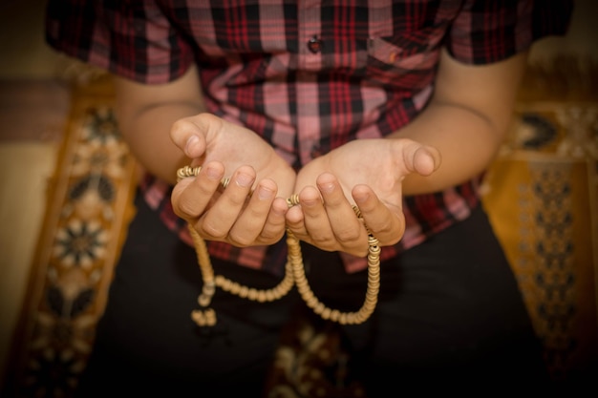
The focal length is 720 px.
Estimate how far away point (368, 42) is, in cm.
56.6
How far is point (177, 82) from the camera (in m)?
0.626
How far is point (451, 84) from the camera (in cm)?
61.6
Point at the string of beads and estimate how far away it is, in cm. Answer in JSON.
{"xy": [286, 282], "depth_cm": 57.4}
